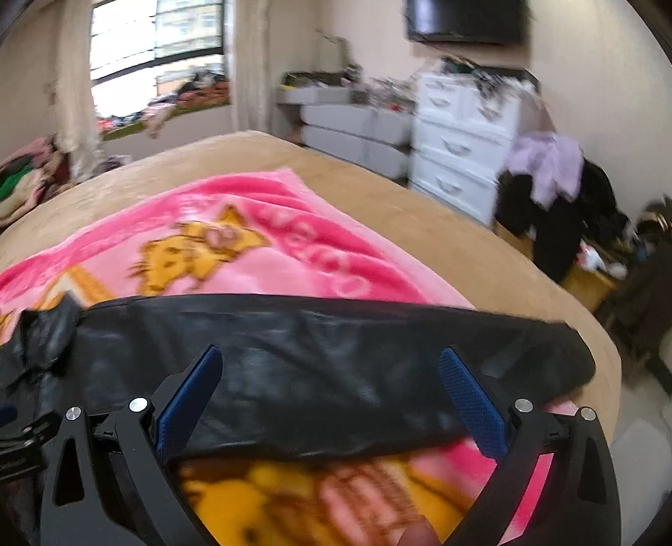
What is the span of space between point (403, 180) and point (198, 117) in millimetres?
2075

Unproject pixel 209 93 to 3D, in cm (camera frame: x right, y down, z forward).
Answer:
(-120.8, -172.5, 194.9)

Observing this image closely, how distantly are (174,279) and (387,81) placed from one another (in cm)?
188.3

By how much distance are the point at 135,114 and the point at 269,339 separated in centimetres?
291.4

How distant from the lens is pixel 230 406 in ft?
0.480

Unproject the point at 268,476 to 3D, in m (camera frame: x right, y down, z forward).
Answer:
(-0.042, 0.130, 0.132)

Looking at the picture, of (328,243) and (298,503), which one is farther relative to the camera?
(328,243)

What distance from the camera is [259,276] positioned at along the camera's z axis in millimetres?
289

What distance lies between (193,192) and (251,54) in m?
2.310

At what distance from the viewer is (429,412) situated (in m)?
0.154

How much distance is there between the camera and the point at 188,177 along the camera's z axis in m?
0.659

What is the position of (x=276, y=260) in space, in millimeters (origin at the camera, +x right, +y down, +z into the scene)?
(-69, -15, 309)

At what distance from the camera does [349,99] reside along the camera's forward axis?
177.8 cm

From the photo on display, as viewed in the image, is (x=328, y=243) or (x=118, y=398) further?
(x=328, y=243)

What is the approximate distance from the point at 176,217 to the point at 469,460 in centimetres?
55.0

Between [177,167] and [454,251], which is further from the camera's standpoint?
[177,167]

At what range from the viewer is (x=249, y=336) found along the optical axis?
19.4cm

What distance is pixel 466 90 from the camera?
34.08 inches

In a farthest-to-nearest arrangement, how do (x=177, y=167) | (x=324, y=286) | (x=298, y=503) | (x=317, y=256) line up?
(x=177, y=167) → (x=317, y=256) → (x=324, y=286) → (x=298, y=503)

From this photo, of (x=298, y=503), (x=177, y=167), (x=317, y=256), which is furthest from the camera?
(x=177, y=167)

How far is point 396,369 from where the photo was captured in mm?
178

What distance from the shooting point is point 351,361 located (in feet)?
0.597

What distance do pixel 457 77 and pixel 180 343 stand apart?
1.334 m
